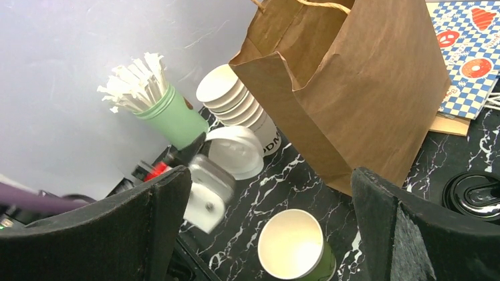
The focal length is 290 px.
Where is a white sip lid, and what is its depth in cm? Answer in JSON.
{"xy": [234, 151], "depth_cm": 39.8}
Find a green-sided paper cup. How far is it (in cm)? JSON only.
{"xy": [296, 255], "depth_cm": 35.4}
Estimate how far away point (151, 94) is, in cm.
61.6
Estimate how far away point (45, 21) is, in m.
0.57
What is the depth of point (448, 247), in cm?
6.4
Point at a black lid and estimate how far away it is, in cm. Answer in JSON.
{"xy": [480, 195], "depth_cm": 38.0}
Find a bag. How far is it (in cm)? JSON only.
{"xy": [343, 75], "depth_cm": 25.2}
